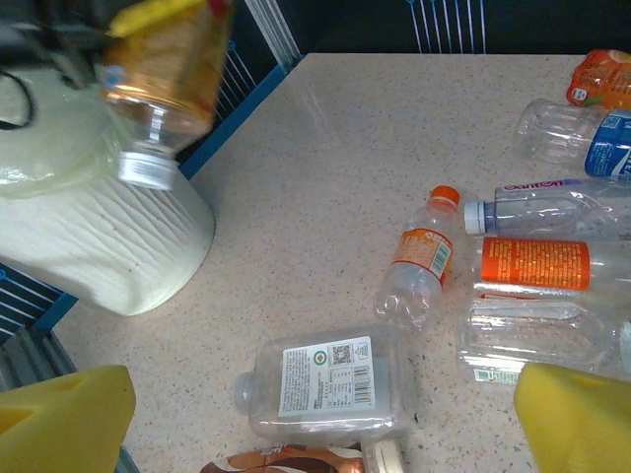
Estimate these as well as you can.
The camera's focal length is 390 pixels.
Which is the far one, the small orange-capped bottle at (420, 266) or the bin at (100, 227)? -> bin
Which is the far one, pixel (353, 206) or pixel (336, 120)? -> pixel (336, 120)
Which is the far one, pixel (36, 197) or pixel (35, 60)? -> pixel (36, 197)
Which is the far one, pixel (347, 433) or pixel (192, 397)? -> pixel (192, 397)
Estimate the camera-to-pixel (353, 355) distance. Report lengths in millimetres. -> 325
